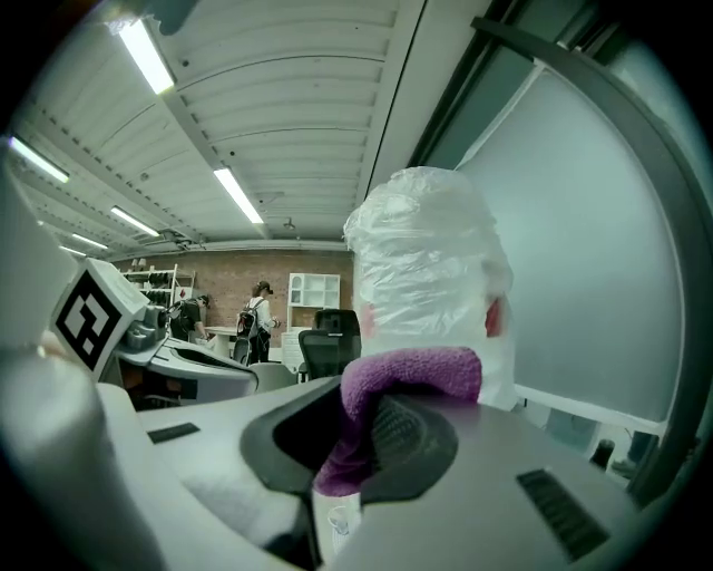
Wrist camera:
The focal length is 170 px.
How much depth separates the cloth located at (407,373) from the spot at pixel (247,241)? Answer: 294.9 centimetres
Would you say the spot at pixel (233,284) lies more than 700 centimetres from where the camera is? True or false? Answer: False
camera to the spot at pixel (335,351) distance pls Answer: 111.9 centimetres
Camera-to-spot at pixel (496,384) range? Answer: 17.6 centimetres
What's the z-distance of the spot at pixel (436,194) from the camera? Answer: 18.7 centimetres
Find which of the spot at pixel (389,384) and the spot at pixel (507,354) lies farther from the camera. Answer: The spot at pixel (507,354)
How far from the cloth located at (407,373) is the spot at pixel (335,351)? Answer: 112.6 centimetres
